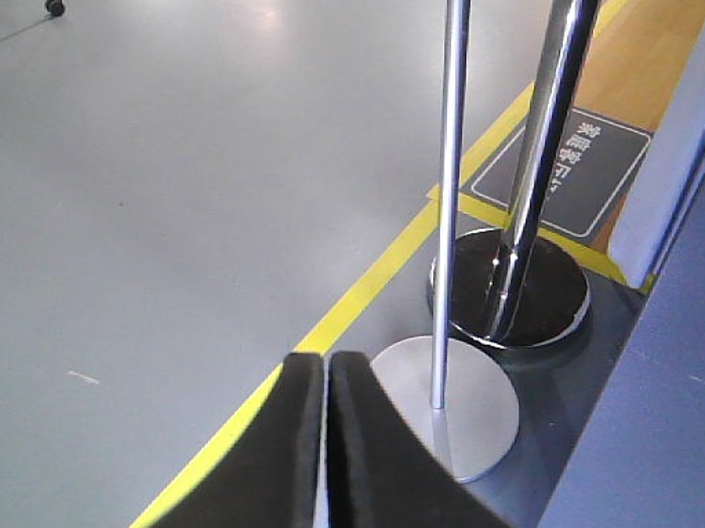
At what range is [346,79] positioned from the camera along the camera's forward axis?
5.891ft

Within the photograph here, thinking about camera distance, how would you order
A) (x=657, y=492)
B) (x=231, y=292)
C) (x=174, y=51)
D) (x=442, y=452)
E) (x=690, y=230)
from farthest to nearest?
(x=174, y=51) > (x=231, y=292) > (x=442, y=452) > (x=657, y=492) > (x=690, y=230)

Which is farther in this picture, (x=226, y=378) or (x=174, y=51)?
(x=174, y=51)

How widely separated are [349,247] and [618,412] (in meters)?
0.797

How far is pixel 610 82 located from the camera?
1.876 metres

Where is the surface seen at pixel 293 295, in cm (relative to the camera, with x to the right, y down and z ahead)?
(-11.3, 6.1, 131.4)

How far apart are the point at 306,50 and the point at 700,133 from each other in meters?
1.146

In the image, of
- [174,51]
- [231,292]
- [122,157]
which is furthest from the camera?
[174,51]

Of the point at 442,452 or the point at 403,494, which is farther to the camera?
the point at 442,452

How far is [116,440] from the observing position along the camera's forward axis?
1132 mm

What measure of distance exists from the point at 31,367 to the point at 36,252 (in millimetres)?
303

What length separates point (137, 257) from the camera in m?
1.408

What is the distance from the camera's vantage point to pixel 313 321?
4.170 ft

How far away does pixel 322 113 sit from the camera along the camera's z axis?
170.1 centimetres

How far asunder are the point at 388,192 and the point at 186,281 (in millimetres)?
474

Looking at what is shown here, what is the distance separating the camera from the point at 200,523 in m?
0.070

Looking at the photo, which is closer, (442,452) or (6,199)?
(442,452)

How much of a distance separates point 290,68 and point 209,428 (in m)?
1.088

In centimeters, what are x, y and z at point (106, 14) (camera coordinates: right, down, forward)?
(-79.2, -80.9, 215.7)

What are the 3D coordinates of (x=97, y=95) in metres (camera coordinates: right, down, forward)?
(-0.698, -0.462, 1.837)

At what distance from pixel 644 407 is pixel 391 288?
0.717 m

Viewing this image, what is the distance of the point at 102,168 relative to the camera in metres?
1.617

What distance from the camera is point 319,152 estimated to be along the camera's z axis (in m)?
1.604
